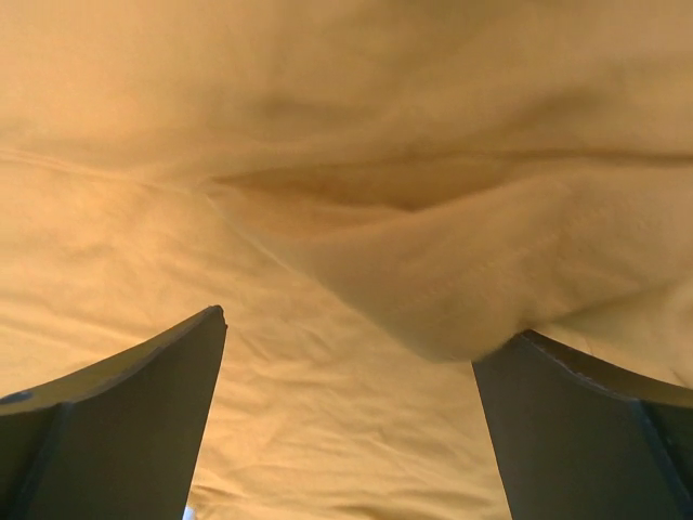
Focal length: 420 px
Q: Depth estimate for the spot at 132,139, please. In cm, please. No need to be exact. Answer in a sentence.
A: The spot at 132,139 has a depth from the camera of 15 cm.
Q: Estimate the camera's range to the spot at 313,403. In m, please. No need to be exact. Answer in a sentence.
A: Along the camera's viewing axis, the spot at 313,403 is 0.19 m out.
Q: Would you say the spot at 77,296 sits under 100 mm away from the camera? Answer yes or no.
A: no
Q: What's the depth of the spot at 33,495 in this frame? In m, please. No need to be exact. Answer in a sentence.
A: The estimated depth of the spot at 33,495 from the camera is 0.06 m.
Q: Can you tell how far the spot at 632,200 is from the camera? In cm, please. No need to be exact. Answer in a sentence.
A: In camera coordinates, the spot at 632,200 has a depth of 12 cm.
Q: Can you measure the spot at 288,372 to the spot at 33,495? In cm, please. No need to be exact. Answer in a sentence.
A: The spot at 33,495 lies at a distance from the spot at 288,372 of about 13 cm.
